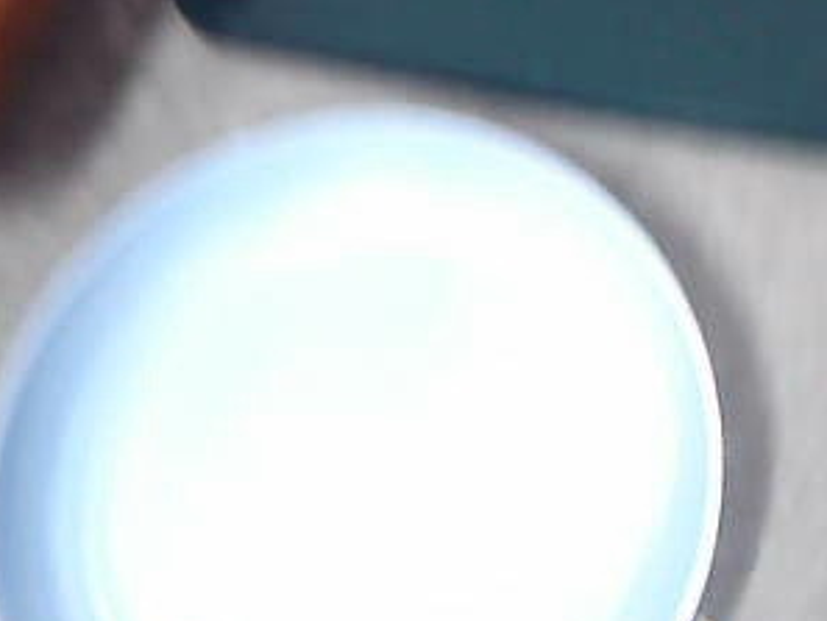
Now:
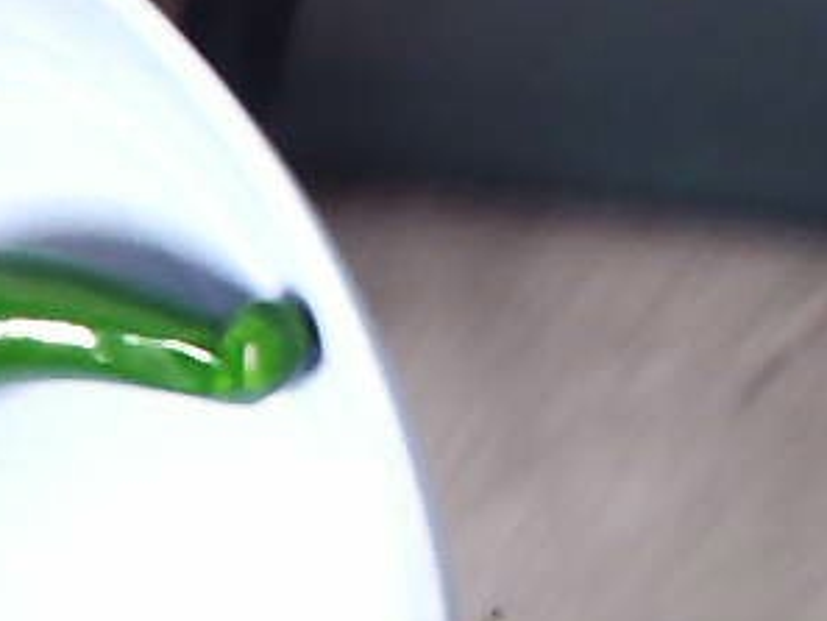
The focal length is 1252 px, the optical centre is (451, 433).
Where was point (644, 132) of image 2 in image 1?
[515, 36]
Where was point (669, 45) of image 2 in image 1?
out of view
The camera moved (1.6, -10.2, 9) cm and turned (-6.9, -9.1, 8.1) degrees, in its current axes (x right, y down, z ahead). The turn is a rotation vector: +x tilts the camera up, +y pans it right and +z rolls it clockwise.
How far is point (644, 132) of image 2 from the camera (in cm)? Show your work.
Same point in image 1: (515, 36)
Lens distortion: small
Corrected for the turn = (515, 36) rotated by (6.9, 9.1, -8.1) degrees = (653, -166)
Parallax in y = -166 - 132 = -298 px
Pixels from centre = -166 - 433 = -599 px
Depth = (focal length * move down - pixels from centre * move ahead) / parallax = (1252 * (-10.2) - (-599) * 9) / (-298) = (-12770.4 - (-5391)) / (-298) = -7379.4 / (-298) = 24.8 cm
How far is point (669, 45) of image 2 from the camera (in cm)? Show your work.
Same point in image 1: out of view, so can't triangulate
Depth: about 24.7 cm
